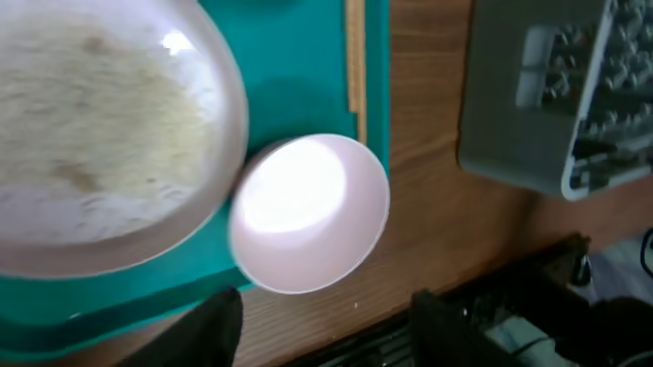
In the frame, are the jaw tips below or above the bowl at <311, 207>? below
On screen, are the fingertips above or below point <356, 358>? above
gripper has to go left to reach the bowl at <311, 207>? yes
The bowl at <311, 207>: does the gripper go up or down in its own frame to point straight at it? down
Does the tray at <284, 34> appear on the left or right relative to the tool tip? left
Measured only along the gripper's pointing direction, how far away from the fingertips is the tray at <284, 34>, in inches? 6.9
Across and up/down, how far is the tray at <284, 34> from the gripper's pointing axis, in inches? left 1.2, then up 2.6
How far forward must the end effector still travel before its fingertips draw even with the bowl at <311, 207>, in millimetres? 172
